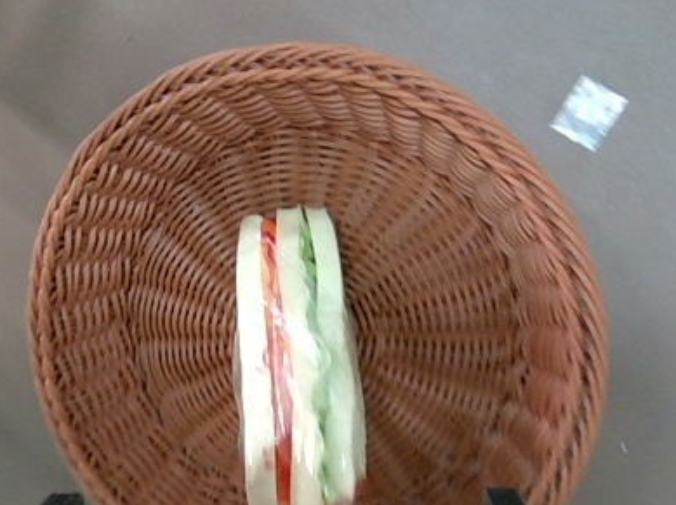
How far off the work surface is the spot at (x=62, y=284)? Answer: 1.9 in
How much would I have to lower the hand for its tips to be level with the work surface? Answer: 8.6 in
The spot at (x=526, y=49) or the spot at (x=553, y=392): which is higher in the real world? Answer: The spot at (x=553, y=392)
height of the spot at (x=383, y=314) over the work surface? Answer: 0.6 in
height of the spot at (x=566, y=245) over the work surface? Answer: 2.3 in
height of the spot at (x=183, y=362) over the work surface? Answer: 0.7 in
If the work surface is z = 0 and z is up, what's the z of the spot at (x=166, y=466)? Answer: 1.0 in
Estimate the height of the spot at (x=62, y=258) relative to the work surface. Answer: 2.0 in
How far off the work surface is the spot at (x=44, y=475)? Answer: 0.0 in
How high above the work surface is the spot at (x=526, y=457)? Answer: 1.7 in
